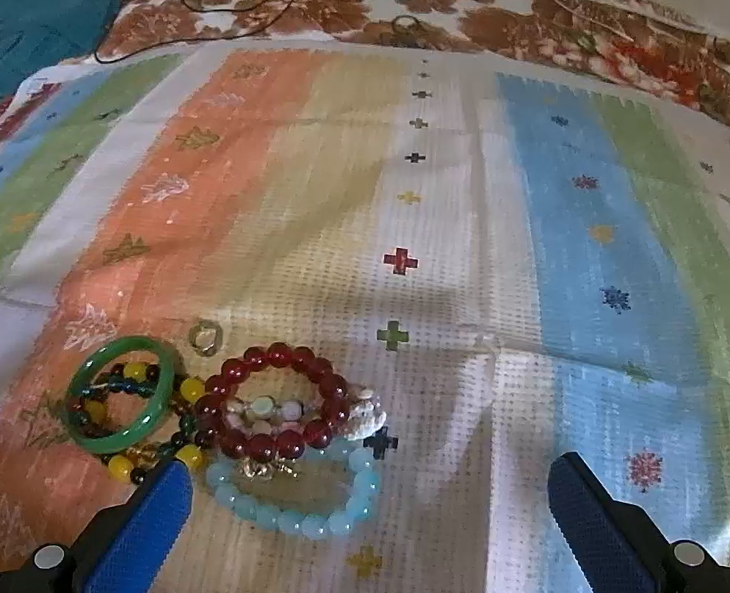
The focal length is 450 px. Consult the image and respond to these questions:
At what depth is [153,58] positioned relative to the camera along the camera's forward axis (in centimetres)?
49.3

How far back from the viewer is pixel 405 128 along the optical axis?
1.184 ft

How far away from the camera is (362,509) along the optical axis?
0.580 feet

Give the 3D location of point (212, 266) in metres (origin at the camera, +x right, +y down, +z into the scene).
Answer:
(-0.093, -0.020, 0.265)

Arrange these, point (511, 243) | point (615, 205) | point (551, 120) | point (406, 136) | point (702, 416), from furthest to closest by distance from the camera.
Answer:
point (551, 120) > point (406, 136) > point (615, 205) > point (511, 243) > point (702, 416)

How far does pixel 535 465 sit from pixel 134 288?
0.247m

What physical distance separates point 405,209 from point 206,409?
0.175 metres

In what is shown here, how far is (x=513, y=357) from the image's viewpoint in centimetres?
21.5

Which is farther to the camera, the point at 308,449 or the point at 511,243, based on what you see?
the point at 511,243

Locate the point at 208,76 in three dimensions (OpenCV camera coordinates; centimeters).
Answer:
(-17.0, -24.4, 43.3)

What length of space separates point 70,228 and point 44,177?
0.111 m

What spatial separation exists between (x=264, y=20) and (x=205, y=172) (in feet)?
1.234

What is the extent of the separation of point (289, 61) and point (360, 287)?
340mm

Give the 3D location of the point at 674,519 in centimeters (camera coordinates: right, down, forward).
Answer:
(15.4, 10.7, 16.5)

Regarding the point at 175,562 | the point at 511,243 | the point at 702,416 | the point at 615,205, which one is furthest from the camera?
the point at 615,205

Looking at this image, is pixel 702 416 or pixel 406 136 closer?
pixel 702 416

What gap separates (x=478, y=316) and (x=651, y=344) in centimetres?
11.1

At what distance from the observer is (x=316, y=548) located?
0.168 meters

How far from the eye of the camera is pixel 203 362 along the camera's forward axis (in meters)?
0.225

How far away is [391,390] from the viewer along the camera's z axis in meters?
0.212

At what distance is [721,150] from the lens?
15.90 inches

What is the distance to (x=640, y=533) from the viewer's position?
0.219 feet

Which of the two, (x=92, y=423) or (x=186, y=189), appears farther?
(x=186, y=189)
